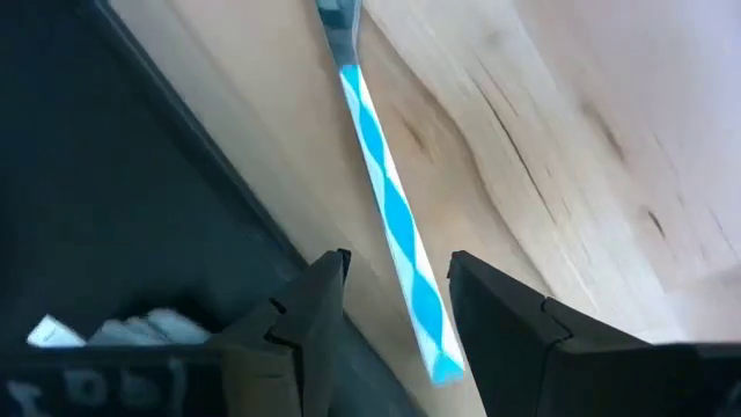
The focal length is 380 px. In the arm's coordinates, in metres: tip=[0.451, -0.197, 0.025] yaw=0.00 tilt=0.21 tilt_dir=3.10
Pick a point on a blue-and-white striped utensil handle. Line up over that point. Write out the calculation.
Blue-and-white striped utensil handle: pixel (394, 220)
Going straight down, the gripper lands at: (412, 240)
Gap right in the image ≈ -0.006 m
Gap up in the image ≈ 0.007 m
Image right, in the arm's axes = (cos(yaw), sin(yaw)) = (cos(0.00), sin(0.00)) = (1.000, 0.000)
Image up, in the arm's axes = (-sin(yaw), cos(yaw)) = (0.000, 1.000)
Move = gap right * image right + gap up * image up = -0.006 * (1.000, 0.000) + 0.007 * (0.000, 1.000) = (-0.006, 0.007) m
Target = tip + move = (0.451, -0.197) + (-0.006, 0.007) = (0.445, -0.190) m
Distance to move = sqrt((-0.006)^2 + 0.007^2) = 0.009 m
Lined up already (within 0.02 m)? 0.009 < 0.02, so yes
